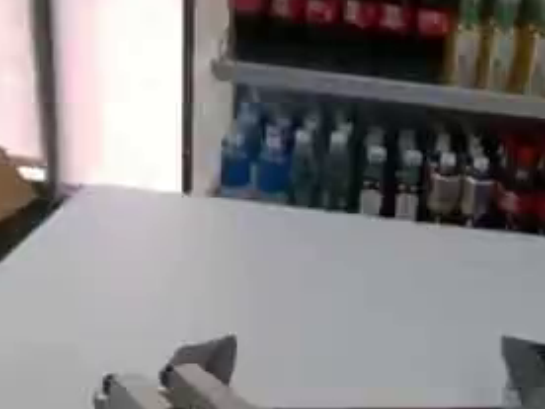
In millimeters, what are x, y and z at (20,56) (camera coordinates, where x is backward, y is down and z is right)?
(-2104, -465, -780)

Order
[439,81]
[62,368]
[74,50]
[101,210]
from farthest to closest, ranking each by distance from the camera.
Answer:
1. [74,50]
2. [439,81]
3. [101,210]
4. [62,368]

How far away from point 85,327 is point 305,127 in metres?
1.039

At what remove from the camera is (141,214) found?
0.526 meters

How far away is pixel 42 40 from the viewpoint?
2.026m

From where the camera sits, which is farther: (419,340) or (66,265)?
(66,265)

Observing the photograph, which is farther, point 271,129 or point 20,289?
point 271,129

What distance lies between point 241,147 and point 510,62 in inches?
22.37

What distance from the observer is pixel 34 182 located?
223.6 centimetres

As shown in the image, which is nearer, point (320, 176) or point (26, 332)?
point (26, 332)

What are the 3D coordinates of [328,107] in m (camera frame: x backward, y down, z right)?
(-1.506, -0.225, 0.134)

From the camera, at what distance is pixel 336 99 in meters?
1.518

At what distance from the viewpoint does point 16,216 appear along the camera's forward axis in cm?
215.3

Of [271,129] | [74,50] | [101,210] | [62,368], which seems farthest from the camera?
[74,50]

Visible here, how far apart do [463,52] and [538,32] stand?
0.477 ft

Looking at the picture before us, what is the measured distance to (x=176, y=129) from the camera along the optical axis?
6.974 ft

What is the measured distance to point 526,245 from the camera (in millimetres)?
510

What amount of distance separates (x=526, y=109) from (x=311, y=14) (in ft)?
1.488

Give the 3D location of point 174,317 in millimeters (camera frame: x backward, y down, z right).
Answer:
(-402, 68, -58)

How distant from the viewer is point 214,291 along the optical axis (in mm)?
431

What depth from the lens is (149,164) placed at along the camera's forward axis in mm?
2194

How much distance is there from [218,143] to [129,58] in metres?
0.694

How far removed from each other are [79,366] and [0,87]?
2.010 metres
